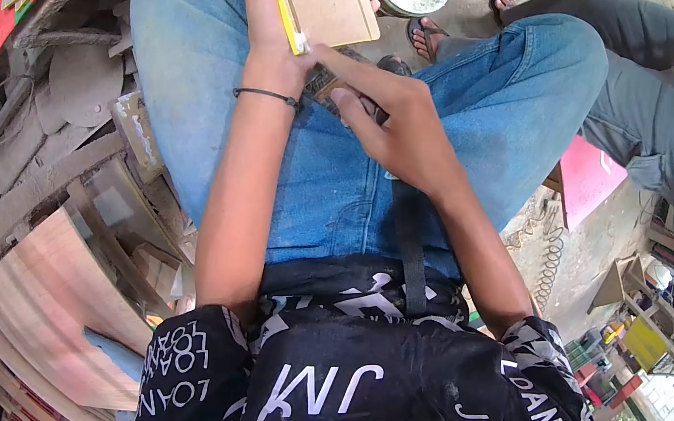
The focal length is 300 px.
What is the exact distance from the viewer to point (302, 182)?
0.950ft

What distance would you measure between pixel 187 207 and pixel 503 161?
330 millimetres

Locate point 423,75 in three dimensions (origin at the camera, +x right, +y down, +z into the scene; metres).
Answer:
(0.136, -0.219, 0.433)

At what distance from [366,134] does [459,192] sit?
3.62 inches

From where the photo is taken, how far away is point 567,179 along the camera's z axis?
0.478m

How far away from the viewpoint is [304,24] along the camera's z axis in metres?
0.198

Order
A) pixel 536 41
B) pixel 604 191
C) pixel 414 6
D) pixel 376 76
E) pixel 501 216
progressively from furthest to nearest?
1. pixel 604 191
2. pixel 414 6
3. pixel 501 216
4. pixel 536 41
5. pixel 376 76

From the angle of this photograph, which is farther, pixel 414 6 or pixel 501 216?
pixel 414 6

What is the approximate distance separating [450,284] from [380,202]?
13.5cm

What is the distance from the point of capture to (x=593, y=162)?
1.525 feet

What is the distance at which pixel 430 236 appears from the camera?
0.303 m

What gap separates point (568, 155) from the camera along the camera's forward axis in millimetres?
453

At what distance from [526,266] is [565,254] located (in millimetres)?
325

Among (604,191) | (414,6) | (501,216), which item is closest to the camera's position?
(501,216)

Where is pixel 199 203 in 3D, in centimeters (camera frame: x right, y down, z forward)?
(-13.6, -0.7, 27.3)

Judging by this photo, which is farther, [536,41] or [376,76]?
[536,41]

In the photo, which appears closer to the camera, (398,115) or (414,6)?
(398,115)

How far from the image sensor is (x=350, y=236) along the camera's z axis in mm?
322

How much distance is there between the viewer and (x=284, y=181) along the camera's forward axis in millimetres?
287

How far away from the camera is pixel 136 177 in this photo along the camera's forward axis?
21.80 inches

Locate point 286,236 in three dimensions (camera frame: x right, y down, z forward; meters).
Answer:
(-0.053, 0.027, 0.309)

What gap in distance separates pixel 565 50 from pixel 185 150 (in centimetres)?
38.6

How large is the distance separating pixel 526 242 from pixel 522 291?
1.151m
